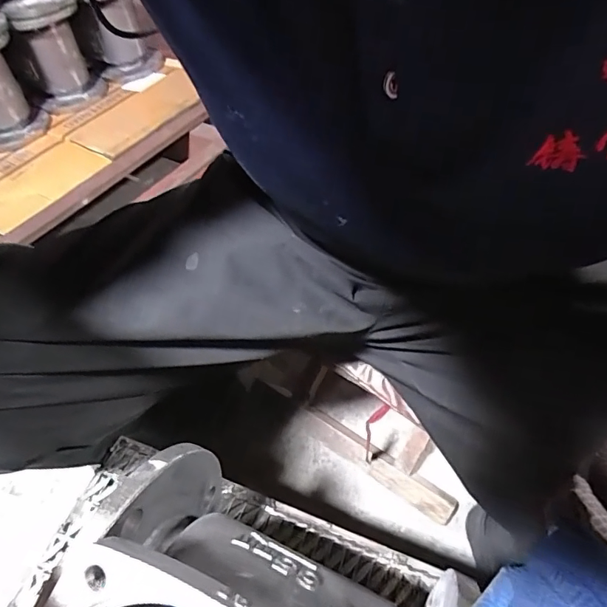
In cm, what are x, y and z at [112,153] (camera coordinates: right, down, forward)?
(-41.0, -32.1, 98.0)

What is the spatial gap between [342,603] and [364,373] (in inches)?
9.36

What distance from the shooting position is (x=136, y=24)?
1114mm

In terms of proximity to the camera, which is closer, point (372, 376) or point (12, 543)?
point (372, 376)

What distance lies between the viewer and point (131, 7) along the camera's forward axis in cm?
110.3

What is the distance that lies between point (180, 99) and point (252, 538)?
1.082 metres

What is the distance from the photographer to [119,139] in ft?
3.342

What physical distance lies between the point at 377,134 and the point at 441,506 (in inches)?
20.01

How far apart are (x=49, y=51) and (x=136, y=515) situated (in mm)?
1129

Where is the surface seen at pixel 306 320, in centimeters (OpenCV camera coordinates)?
(0.2, 1.3, 34.3)

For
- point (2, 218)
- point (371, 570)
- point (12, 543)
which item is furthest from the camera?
point (2, 218)

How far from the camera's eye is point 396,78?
188 mm

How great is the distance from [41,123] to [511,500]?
1.177 metres

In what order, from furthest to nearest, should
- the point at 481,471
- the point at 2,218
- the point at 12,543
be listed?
the point at 2,218
the point at 12,543
the point at 481,471

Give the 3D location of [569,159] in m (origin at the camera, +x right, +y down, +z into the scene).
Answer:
(0.095, -0.051, 0.173)

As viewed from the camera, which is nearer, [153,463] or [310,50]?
[310,50]

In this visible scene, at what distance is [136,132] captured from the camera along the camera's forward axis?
103.3cm

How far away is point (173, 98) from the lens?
110.9 centimetres

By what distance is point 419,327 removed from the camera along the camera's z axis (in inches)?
13.88

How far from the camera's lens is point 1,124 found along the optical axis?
98.0cm

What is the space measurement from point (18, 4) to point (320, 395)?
39.55 inches

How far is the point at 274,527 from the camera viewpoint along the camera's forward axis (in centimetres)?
39.5

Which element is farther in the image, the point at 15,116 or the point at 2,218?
the point at 15,116
